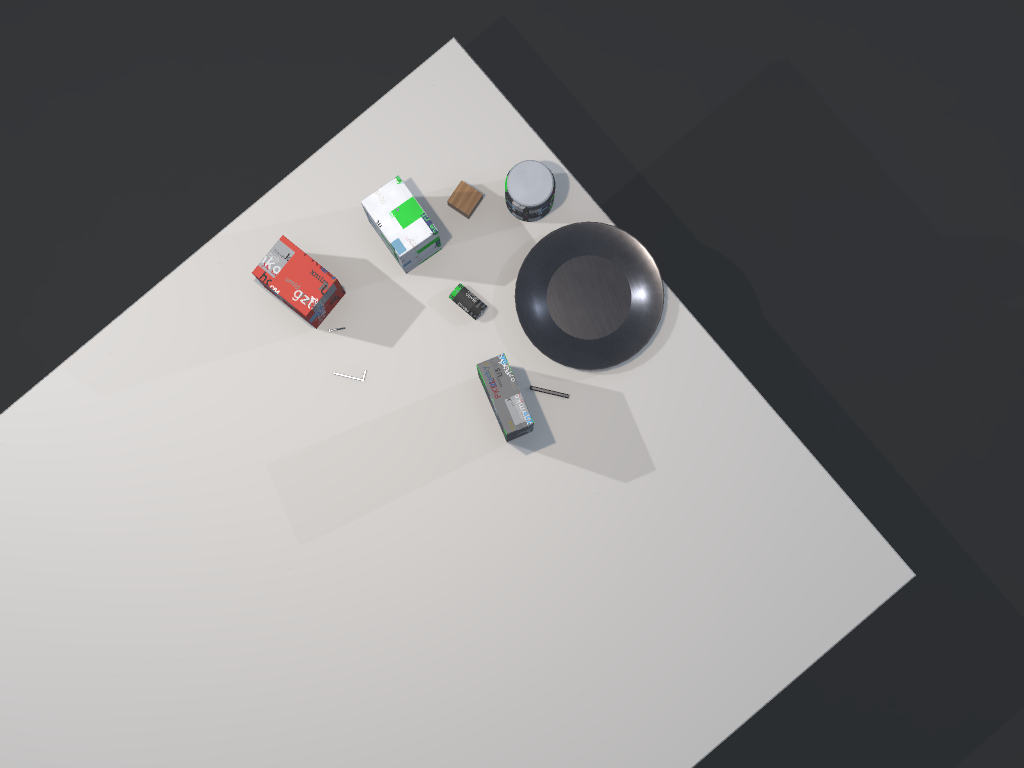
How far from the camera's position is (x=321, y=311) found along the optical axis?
3.03m

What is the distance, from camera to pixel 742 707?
3055 mm

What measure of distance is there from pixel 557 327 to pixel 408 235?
0.28 meters

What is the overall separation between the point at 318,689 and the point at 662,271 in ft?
3.80

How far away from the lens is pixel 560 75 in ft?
12.81

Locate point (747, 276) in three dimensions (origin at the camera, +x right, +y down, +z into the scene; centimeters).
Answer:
(41.5, -18.9, 387.6)

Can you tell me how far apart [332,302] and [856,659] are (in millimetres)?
1285

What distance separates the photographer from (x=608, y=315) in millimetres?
3097

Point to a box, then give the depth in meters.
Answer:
(505, 397), 2.914 meters

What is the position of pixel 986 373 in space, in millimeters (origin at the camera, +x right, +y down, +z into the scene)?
(832, -18, 3861)

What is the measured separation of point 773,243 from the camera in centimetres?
388.0

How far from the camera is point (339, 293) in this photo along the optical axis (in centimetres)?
305.5

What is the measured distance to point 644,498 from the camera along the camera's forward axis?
3.08 metres

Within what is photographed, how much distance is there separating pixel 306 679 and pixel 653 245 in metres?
1.18

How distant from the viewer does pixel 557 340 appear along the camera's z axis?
3.09 m

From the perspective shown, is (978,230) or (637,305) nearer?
(637,305)

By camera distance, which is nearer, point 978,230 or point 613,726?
point 613,726
